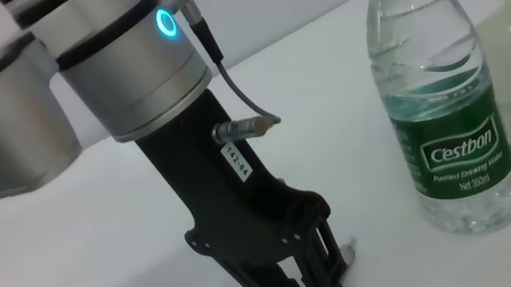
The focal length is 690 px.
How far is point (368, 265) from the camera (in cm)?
41.2
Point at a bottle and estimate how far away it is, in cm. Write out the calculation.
Location: (430, 72)
Edges: (381, 95), (484, 61)
Span in pixels = √((484 - 381)² + (95 - 61)²) = 108 px
Actual span ≈ 5.6 cm
Depth = focal length · actual span / span in pixels = 690 · 5.6 / 108 = 35.8 cm
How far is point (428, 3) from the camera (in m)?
0.34
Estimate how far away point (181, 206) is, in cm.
58.4
